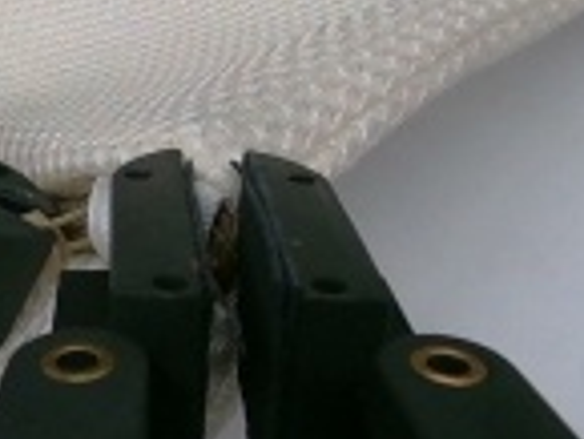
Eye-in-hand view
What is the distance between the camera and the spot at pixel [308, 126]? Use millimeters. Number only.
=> 133
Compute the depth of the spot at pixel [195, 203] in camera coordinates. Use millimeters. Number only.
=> 96
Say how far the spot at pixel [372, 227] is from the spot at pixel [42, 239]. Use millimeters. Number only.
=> 87
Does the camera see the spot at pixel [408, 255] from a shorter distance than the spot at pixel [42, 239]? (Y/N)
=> N
